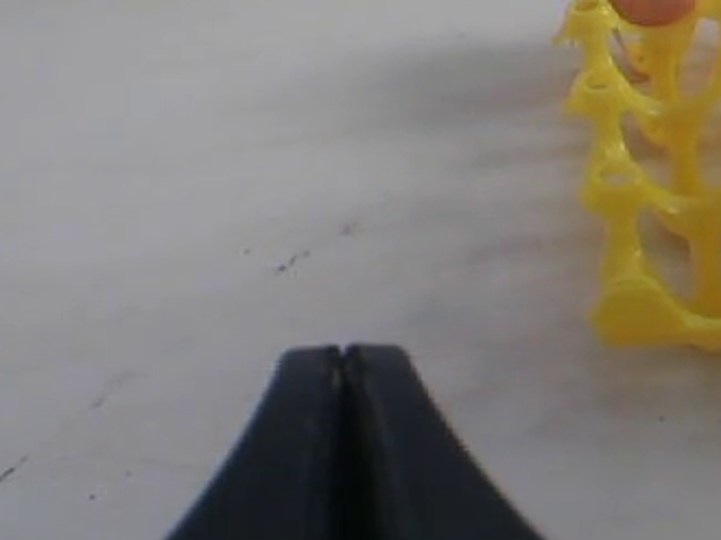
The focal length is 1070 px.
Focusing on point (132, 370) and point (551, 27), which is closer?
point (132, 370)

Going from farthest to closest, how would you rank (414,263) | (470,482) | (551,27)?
(551,27)
(414,263)
(470,482)

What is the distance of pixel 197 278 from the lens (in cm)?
37.6

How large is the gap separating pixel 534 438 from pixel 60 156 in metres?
0.236

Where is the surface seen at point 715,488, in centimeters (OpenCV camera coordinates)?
(9.2, 5.6, 29.4)

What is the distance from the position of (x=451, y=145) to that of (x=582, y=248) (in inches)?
2.90

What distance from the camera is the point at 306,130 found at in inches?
16.97

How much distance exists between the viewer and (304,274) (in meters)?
0.371

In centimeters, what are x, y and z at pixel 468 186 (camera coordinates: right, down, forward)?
(4.0, -3.0, 39.3)

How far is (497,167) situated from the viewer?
398mm

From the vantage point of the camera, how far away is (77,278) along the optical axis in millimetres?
384

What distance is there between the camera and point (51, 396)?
1.136 ft

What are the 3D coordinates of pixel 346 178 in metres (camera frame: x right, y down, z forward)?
(-0.005, -0.035, 0.406)

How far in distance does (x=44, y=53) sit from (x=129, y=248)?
0.535ft

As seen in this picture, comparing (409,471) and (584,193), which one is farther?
(584,193)

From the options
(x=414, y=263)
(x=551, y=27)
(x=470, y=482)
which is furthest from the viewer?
(x=551, y=27)

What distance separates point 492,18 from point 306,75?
0.089 meters

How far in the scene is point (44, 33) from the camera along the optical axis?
52.1 centimetres

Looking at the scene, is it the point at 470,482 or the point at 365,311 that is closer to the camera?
the point at 470,482

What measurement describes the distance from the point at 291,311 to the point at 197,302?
0.111 ft

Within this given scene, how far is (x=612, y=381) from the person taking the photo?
0.322m

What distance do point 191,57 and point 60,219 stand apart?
4.50 inches

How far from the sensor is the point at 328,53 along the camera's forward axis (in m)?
0.473
